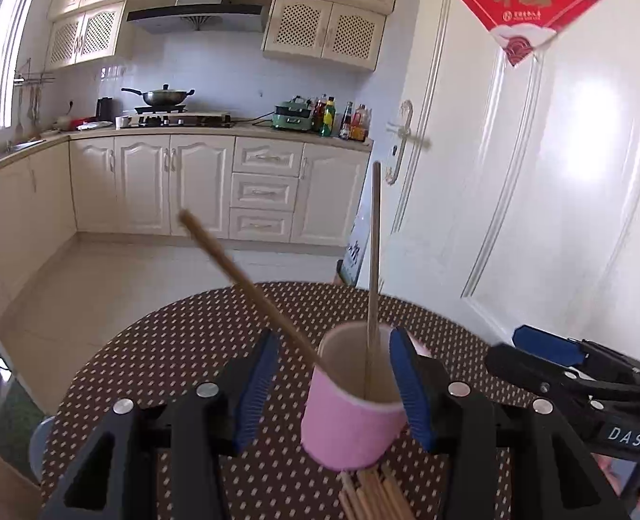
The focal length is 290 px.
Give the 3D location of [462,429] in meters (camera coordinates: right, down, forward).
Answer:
(0.036, 0.043, 0.060)

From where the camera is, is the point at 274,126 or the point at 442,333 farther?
the point at 274,126

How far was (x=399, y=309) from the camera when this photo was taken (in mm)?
410

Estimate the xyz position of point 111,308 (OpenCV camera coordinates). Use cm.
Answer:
(-98.4, 22.4, 112.7)

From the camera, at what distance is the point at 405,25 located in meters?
1.200

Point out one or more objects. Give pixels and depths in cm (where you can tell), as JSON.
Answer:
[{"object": "dotted desk", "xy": [155, 347], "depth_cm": 28.0}, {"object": "pink paper cup", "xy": [353, 423]}]

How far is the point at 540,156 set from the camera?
0.357 metres

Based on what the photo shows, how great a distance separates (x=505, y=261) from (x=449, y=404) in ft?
1.545

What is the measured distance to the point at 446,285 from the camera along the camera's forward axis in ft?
1.927

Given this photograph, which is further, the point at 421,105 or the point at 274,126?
the point at 274,126

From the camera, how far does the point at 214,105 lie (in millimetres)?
1708

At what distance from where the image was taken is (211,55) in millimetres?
1522

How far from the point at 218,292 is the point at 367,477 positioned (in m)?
0.291

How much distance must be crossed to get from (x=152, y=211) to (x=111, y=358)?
61.73 inches

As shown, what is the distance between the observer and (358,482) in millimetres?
192

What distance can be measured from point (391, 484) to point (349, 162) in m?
1.593

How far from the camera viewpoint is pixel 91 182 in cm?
137.2
